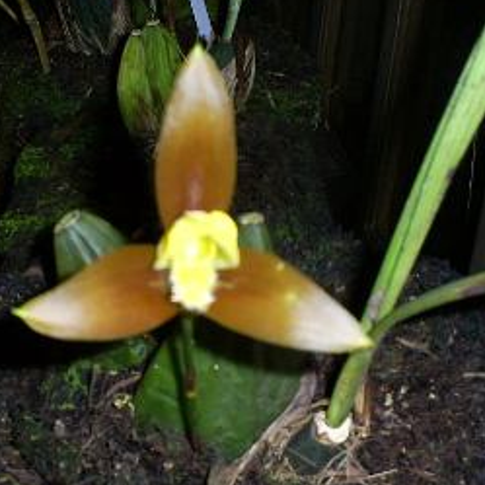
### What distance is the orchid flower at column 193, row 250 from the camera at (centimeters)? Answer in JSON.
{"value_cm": 36}

